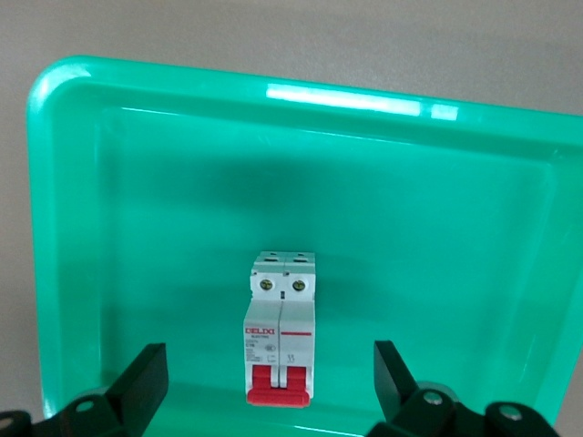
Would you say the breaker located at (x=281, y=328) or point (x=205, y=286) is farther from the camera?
It would be point (x=205, y=286).
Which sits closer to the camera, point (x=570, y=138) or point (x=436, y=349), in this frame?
Point (x=570, y=138) is nearer the lens.
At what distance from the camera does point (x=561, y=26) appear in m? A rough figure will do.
It's roughly 0.19 m from the lens.
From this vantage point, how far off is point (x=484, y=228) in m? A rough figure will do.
Point (x=484, y=228) sits about 0.22 m away.
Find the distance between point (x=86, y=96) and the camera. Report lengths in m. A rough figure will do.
It's roughly 0.20 m from the lens.
